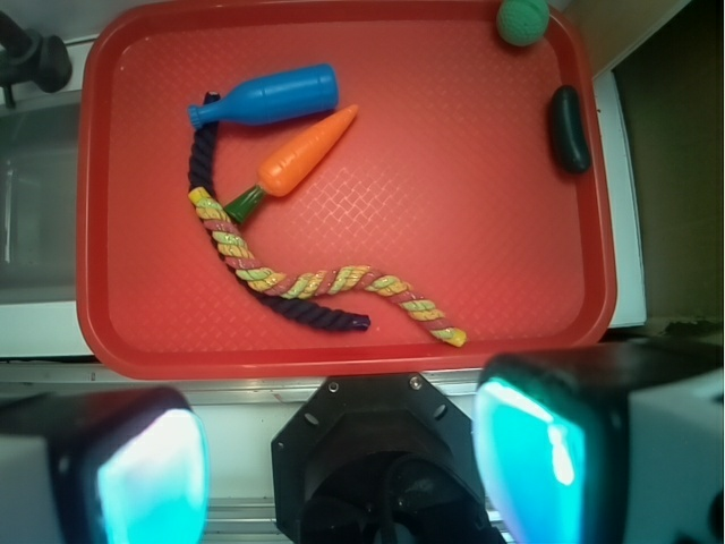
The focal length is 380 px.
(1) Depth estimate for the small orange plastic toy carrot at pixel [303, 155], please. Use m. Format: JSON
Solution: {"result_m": 0.268}
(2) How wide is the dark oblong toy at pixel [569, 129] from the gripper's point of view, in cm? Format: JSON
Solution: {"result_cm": 2.4}
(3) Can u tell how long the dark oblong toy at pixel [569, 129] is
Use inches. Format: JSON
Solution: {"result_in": 2.7}
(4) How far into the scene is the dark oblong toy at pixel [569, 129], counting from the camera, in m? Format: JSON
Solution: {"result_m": 0.273}
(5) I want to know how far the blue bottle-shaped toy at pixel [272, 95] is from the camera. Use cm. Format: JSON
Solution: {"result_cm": 26.2}
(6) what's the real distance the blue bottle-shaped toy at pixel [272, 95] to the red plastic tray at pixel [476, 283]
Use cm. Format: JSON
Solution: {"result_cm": 20.3}
